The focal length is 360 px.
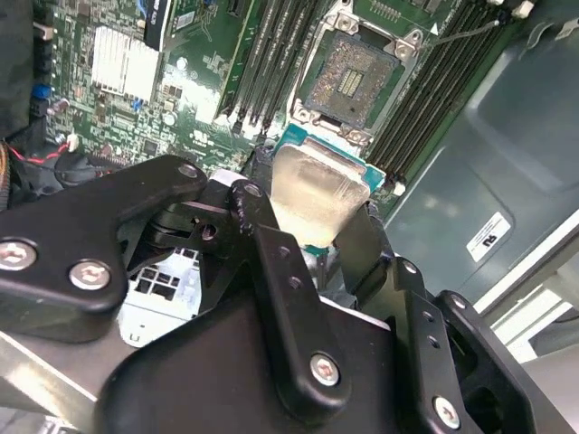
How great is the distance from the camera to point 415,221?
0.296 m

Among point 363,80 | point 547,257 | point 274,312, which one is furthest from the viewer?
point 363,80

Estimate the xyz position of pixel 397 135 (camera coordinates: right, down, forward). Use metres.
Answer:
(0.089, -0.065, 0.291)

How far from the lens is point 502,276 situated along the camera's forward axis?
7.21 inches

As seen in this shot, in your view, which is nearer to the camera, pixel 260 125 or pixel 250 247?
pixel 250 247

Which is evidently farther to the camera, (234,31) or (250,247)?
(234,31)

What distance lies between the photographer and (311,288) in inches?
3.15

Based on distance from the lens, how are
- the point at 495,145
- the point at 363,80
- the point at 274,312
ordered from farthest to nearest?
the point at 363,80 → the point at 495,145 → the point at 274,312

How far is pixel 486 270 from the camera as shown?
0.206 meters

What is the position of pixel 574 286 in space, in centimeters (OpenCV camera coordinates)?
(27.8, 6.9, 34.3)

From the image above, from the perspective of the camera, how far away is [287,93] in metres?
0.275

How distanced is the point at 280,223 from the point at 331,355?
0.092 meters

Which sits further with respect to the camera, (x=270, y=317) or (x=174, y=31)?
(x=174, y=31)

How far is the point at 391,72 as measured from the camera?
263mm

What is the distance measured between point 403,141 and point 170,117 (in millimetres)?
192

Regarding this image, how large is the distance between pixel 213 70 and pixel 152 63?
43 mm

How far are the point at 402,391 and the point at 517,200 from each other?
0.576ft

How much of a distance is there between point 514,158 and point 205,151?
0.746 feet

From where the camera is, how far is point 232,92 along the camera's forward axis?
261mm

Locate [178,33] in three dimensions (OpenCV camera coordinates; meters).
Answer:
(-0.063, -0.106, 0.207)

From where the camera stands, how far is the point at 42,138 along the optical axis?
0.297 meters

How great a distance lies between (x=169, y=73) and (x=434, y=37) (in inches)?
7.67

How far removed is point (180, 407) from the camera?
52 millimetres
